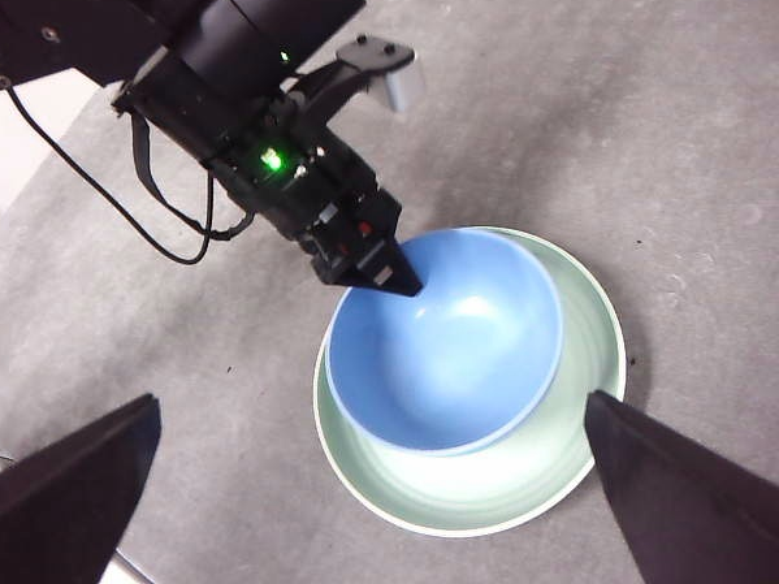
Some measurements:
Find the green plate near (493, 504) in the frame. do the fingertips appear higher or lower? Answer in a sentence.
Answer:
The fingertips are higher in the frame.
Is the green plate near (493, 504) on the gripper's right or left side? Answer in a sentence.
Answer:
The green plate near (493, 504) is positioned to the gripper's right.
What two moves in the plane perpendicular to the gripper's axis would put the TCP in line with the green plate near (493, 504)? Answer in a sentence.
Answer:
To center the green plate near (493, 504) on the tool axis, the gripper moves 6.8 centimetres right and 17.6 centimetres down.
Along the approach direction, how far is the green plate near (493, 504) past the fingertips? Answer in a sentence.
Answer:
The along-axis distance from the fingertips to the green plate near (493, 504) works out to 16.2 centimetres.
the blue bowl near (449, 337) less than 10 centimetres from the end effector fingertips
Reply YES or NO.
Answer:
NO.
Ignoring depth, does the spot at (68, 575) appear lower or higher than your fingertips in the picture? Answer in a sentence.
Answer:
In the picture, the spot at (68, 575) appears lower than the fingertips.
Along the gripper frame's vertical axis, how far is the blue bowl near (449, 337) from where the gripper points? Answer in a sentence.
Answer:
For the arm to point straight at the blue bowl near (449, 337), its up/down shift in the tool frame is 10.3 centimetres down.
